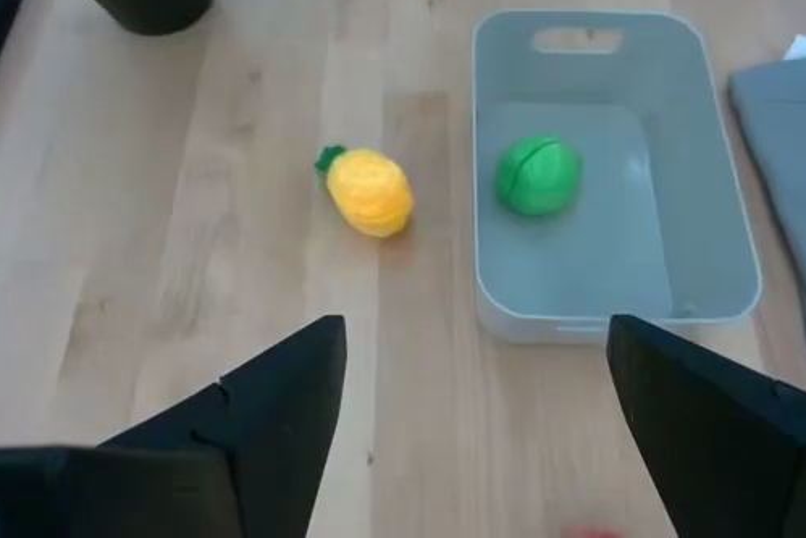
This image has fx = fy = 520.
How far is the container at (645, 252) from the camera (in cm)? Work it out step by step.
Physical size ≈ 15.9 cm
Edge pixels: (474, 177), (735, 177)
Size in pixels = 735 − 474 = 261 px
Distance = focal length × physical size / size in pixels = 520 × 15.9 / 261 = 31.7 cm
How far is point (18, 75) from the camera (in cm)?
39.3
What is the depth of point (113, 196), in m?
0.354
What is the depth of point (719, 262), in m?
0.283
